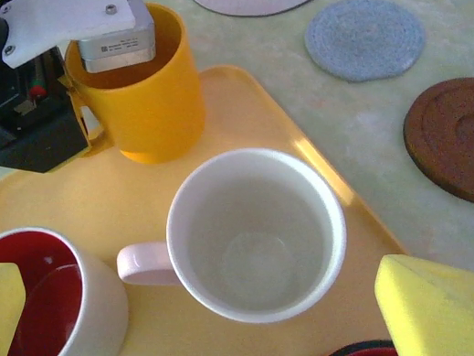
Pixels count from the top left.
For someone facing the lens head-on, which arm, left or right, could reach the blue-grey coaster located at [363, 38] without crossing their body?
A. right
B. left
B
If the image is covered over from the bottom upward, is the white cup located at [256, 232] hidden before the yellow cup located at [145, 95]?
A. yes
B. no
A
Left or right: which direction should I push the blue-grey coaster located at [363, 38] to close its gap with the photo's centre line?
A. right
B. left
B
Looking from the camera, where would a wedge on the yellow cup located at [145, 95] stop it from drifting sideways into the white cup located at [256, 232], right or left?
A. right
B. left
A
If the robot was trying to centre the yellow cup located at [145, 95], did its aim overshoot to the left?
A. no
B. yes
A
